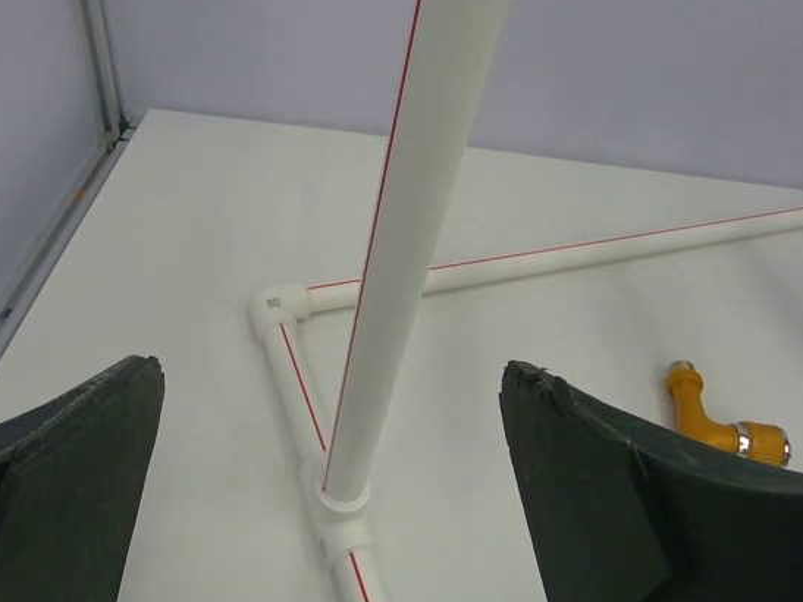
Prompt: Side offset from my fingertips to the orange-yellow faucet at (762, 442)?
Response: 30.9 cm to the right, more or less.

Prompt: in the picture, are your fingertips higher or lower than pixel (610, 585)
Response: In the picture, the fingertips appear higher than pixel (610, 585).

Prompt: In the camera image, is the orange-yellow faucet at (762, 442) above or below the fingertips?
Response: The orange-yellow faucet at (762, 442) appears below the fingertips in the camera image.

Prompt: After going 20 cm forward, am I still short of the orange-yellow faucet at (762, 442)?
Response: No

